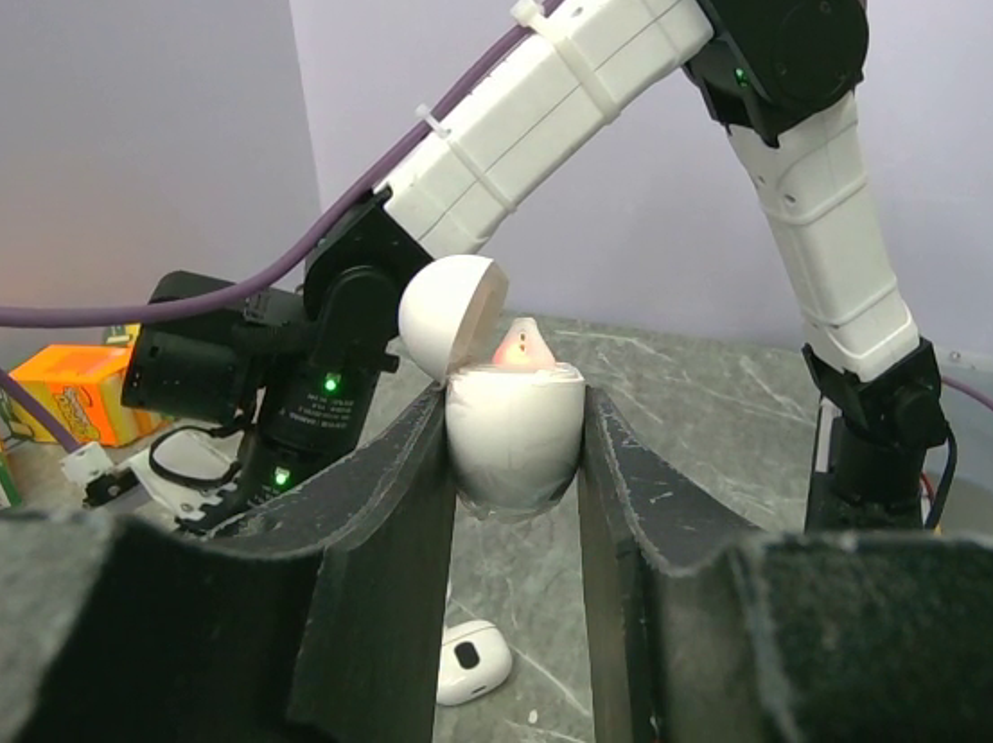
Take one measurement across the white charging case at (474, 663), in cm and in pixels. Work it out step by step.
Actual size ≈ 4.3 cm
Edge pixels: (474, 621), (474, 697)
Size in the image = 697 - 621 = 76 px
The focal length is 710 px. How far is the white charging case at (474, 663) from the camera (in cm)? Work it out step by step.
Distance = focal length * actual size / size in the image = 710 * 4.3 / 76 = 40.2 cm
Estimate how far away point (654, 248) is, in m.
0.861
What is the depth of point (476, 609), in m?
0.478
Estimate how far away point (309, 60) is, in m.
0.943
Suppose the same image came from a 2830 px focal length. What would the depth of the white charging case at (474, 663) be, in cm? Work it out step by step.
Distance = focal length * actual size / size in the image = 2830 * 4.3 / 76 = 160.1 cm
